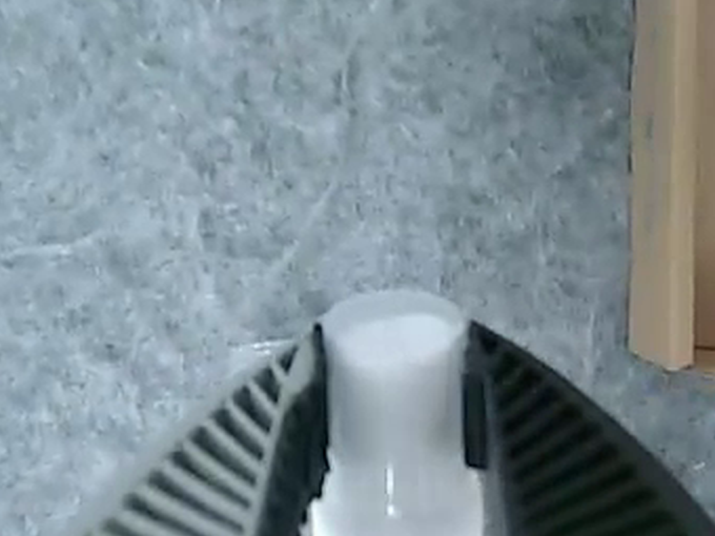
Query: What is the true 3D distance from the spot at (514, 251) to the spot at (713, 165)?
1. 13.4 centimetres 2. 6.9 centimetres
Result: 2
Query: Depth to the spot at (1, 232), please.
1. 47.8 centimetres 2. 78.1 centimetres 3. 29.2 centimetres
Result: 3
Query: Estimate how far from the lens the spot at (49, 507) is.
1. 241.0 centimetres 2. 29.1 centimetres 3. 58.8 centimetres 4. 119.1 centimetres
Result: 2
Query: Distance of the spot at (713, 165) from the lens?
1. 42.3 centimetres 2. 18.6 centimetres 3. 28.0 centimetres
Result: 3
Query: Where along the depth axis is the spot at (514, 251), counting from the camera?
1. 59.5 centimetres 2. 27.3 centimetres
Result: 2
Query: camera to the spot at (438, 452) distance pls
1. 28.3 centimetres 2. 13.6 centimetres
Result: 2
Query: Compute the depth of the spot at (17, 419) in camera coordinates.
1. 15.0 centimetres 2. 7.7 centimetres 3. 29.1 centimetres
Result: 3
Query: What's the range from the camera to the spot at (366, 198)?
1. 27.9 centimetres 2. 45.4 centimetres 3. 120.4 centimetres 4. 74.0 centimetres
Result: 1
